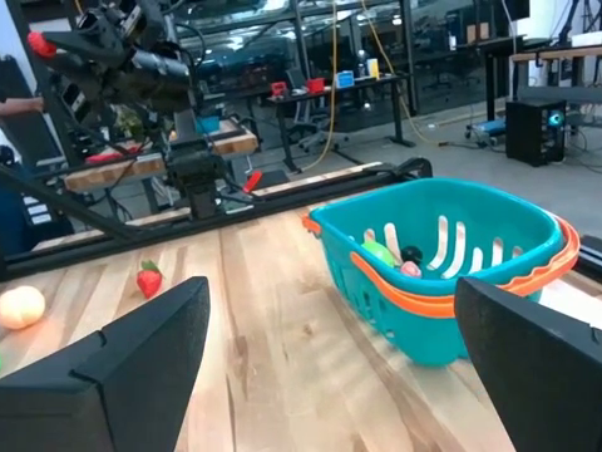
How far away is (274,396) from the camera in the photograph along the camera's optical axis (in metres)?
0.331

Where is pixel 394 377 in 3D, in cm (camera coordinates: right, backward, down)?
(7.5, -32.6, 12.0)

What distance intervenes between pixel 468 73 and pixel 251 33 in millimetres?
2754

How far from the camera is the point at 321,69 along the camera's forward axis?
467.3cm

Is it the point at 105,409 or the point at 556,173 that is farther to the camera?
the point at 556,173

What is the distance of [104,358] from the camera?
0.064 meters

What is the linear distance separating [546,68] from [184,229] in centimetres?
396.3

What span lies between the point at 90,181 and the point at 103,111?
1.280 meters

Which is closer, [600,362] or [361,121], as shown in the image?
[600,362]

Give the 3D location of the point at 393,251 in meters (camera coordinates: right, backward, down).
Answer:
(0.108, -0.480, 0.030)

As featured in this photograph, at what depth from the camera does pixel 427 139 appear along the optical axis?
4.792 m

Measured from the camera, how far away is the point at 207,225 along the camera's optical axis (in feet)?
2.406

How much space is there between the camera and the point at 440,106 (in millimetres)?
5222

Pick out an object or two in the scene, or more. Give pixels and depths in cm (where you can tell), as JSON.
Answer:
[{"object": "red strawberry", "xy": [149, 278], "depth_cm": 53.6}, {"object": "teal tupperware", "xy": [445, 270]}]

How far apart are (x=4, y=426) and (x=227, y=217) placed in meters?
0.703

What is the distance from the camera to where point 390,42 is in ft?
15.558

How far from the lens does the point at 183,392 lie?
0.296 feet

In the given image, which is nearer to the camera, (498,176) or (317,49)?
(498,176)
